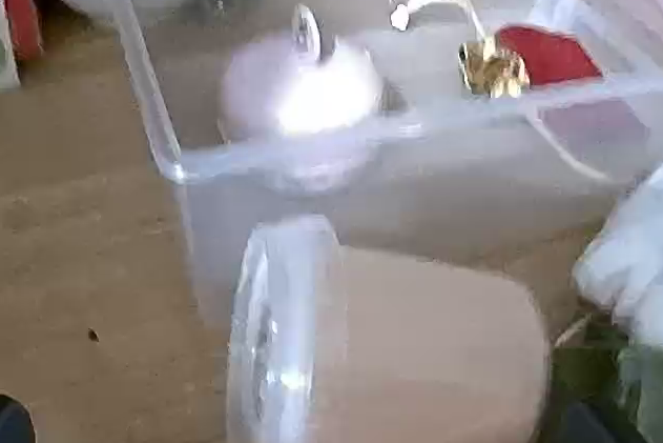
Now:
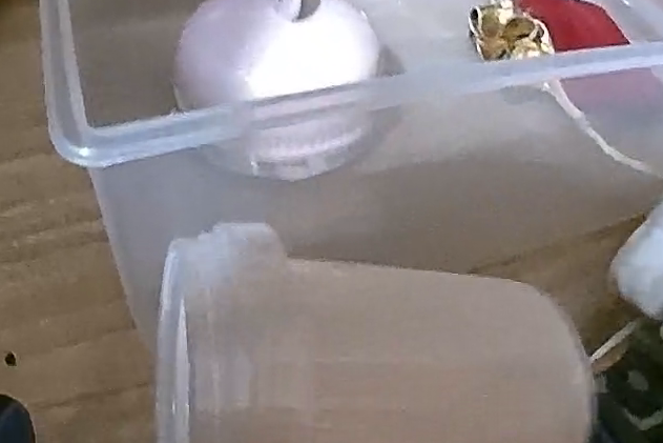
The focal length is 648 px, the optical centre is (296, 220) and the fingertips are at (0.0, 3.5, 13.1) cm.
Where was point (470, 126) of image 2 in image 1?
[458, 150]
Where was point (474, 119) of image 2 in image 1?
[462, 143]
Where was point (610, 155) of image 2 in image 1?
[578, 169]
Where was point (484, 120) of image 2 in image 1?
[471, 144]
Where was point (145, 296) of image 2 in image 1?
[208, 279]
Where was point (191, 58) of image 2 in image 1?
[233, 98]
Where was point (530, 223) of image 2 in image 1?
[506, 227]
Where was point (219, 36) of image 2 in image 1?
[254, 79]
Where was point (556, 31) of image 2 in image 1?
[532, 64]
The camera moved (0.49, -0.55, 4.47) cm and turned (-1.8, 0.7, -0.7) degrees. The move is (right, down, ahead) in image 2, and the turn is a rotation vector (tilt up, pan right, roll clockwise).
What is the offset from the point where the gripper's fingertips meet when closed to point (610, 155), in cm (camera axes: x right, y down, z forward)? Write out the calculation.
Same point in image 1: (578, 169)
Lens distortion: too large to triangulate
Depth ≈ 15.4 cm
Right of the camera ≈ 8.2 cm
Down from the camera ≈ -1.7 cm
From the fingertips = (right, down, depth) - fingertips = (8.2, -1.7, 15.4) - (0.0, 3.5, 13.1) = (8.2, -5.2, 2.3) cm
Between the fingers? no
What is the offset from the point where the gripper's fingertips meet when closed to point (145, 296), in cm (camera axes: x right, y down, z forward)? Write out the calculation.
Same point in image 1: (208, 279)
Lens distortion: small
With the camera's turn undone = (208, 279) rotated by (1.8, -0.7, 0.7) degrees = (200, 257)
Disparity in x = 200 - 145 = 55 px
Pixels from centre = 200 - 296 = -96 px
Depth = (focal length * move right - pixels from centre * move ahead) / disparity = (648 * 0.49 - (-96) * 4.47) / 55 = (317.52 - (-429.12)) / 55 = 746.64 / 55 = 13.6 cm
Right of the camera = (x - centre x) * depth / focal length = (145 - 296) * 13.6 / 648 = -3.2 cm
Down from the camera = (y - centre y) * depth / focal length = (296 - 220) * 13.6 / 648 = 1.6 cm
From the fingertips = (right, down, depth) - fingertips = (-3.2, 1.6, 13.6) - (0.0, 3.5, 13.1) = (-3.2, -1.9, 0.5) cm
Between the fingers? maybe
